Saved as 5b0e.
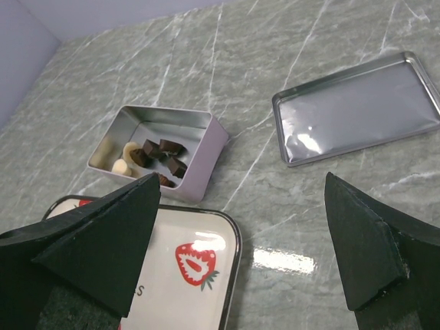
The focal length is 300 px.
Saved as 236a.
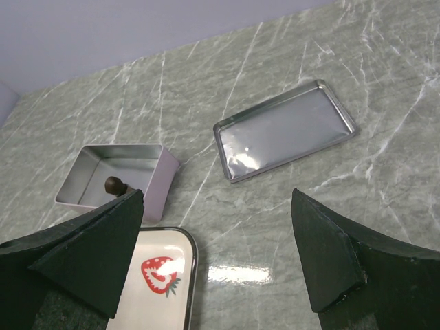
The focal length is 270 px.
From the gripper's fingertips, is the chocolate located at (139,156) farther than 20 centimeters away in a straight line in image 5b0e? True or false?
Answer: True
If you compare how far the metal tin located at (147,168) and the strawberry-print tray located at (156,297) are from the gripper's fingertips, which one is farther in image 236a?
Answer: metal tin
